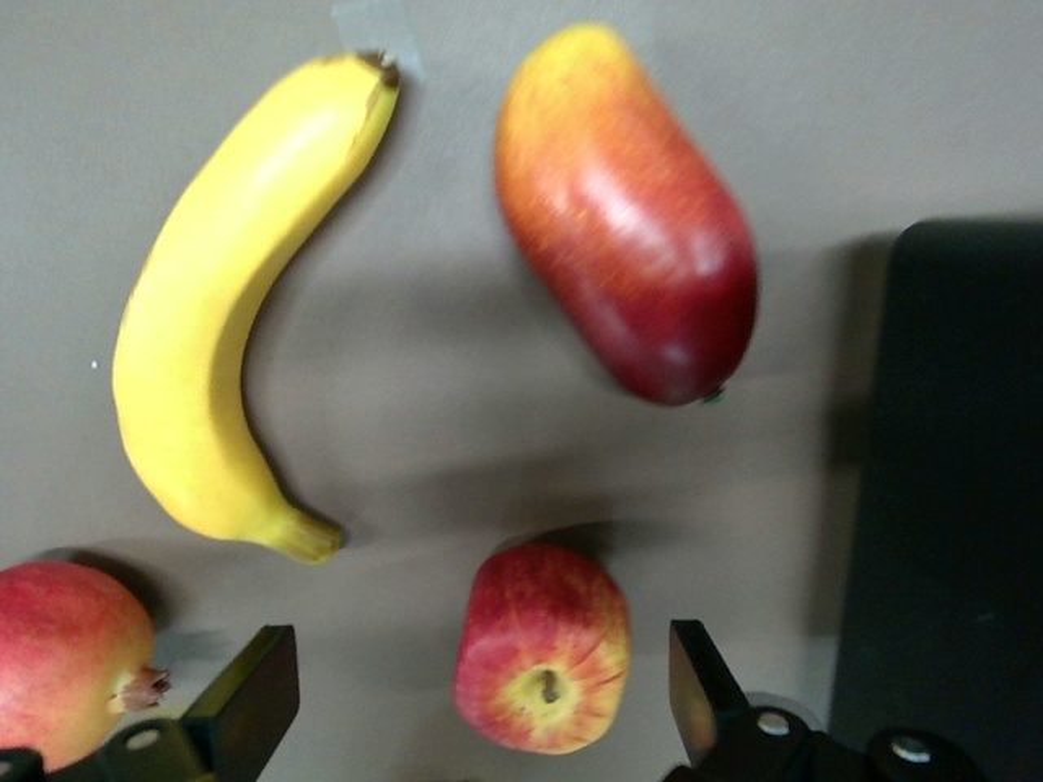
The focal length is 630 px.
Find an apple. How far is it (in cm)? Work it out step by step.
Position in the image: (545, 644)
Edges: (525, 750), (565, 549)
Apparent span = √((565 − 525)² + (750 − 549)²) = 205 px
Actual span ≈ 7.3 cm
Distance from the camera = focal length × actual span / apparent span = 630 × 7.3 / 205 = 22.4 cm
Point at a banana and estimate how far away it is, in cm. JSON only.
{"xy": [310, 137], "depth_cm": 19.0}
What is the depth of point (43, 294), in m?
0.235
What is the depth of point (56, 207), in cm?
22.5
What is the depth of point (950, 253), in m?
0.192
